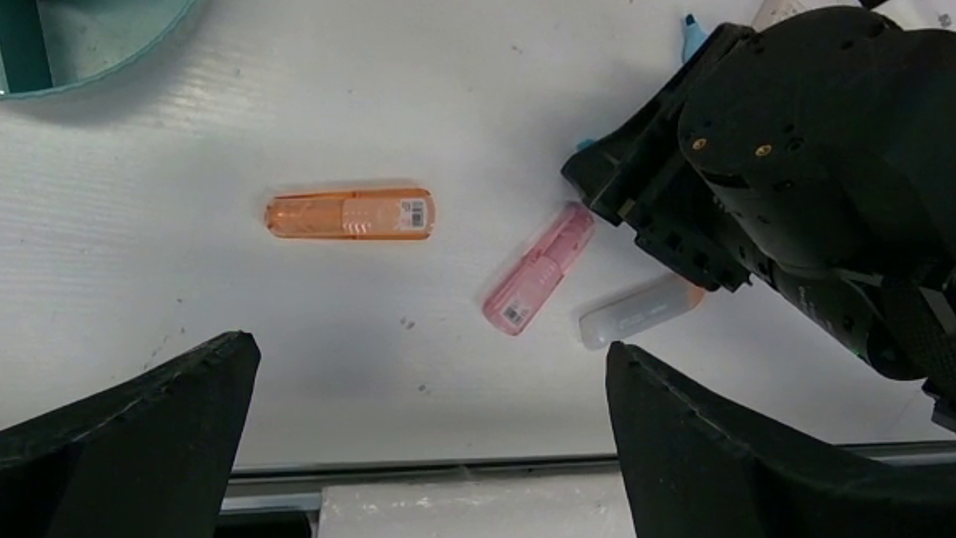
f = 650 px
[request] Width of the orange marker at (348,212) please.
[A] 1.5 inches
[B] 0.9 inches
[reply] B
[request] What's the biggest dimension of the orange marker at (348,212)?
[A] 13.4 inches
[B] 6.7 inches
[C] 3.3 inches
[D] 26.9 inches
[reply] C
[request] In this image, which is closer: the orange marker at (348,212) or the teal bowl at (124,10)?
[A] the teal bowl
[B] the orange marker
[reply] A
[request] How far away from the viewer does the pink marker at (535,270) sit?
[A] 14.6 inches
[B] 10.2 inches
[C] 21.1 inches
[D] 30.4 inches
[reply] A
